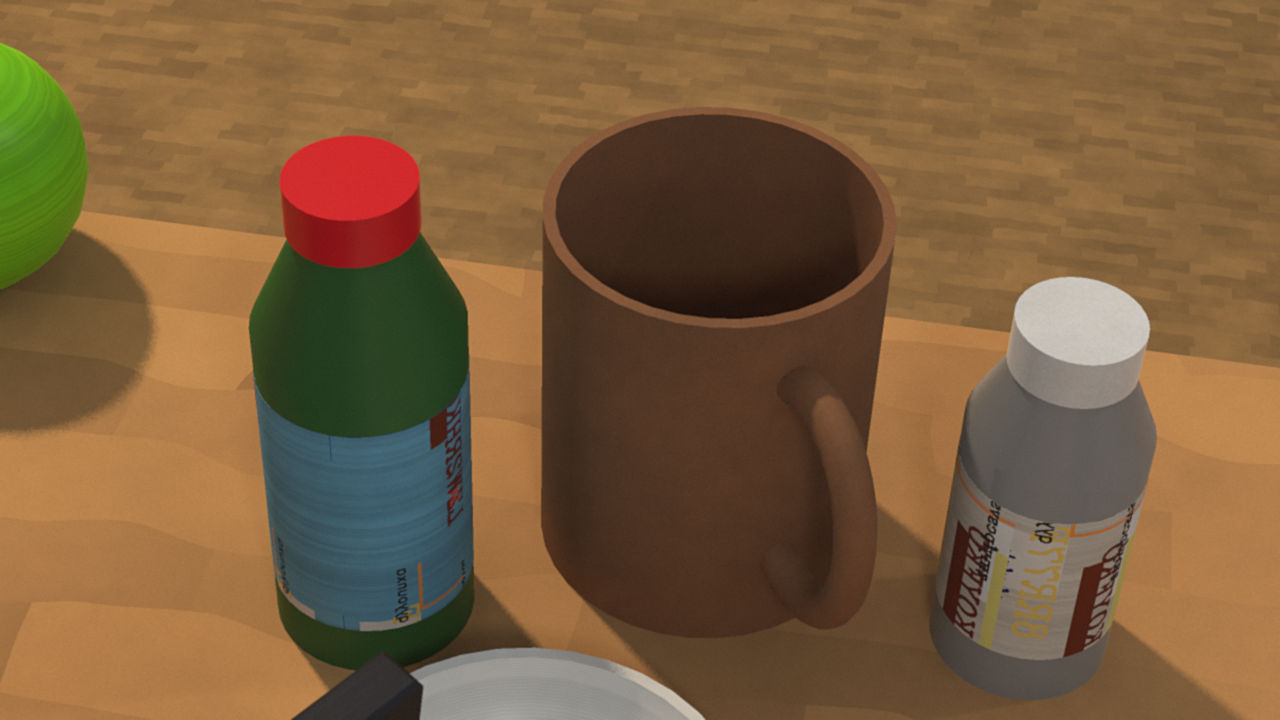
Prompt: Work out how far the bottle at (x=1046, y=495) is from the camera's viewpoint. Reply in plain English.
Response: Maybe 21.0 inches.

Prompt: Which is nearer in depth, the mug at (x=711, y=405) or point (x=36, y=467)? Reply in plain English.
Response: It looks like the mug at (x=711, y=405) is nearer.

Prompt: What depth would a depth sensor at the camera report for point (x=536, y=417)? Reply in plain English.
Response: 25.5 inches or so.

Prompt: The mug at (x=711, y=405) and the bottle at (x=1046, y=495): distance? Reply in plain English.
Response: That's roughly 3.1 inches.

